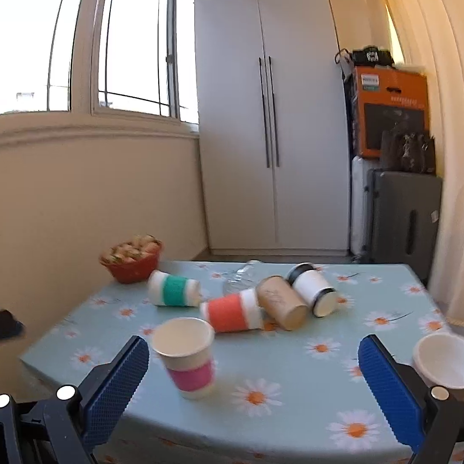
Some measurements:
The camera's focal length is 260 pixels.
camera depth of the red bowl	610mm
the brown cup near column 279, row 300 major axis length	104mm
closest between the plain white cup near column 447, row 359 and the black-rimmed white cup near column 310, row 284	the plain white cup
